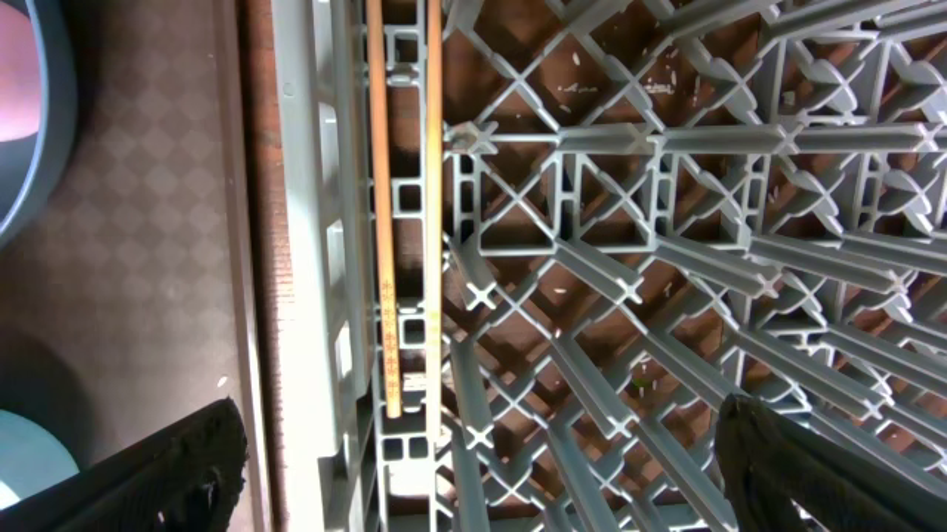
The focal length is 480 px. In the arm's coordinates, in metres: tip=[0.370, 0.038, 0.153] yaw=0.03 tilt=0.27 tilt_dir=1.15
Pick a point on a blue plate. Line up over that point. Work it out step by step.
Blue plate: pixel (34, 179)
Going straight down, the gripper lands at: (436, 287)
Offset right in the picture ≈ -0.151 m
Offset up in the picture ≈ 0.050 m
Picture right, in the arm's axes = (cos(yaw), sin(yaw)) = (cos(0.03), sin(0.03)) = (1.000, 0.030)
Picture up, in the arm's axes = (-sin(yaw), cos(yaw)) = (-0.030, 1.000)
Move = offset right * picture right + offset up * picture up = -0.151 * (1.000, 0.030) + 0.050 * (-0.030, 1.000) = (-0.152, 0.045) m
Goal = tip + move = (0.370, 0.038) + (-0.152, 0.045) = (0.218, 0.083) m
Distance to move = sqrt((-0.152)^2 + 0.045^2) = 0.159 m
Lined up to begin with (within 0.02 m)? 0.159 >= 0.02, so no
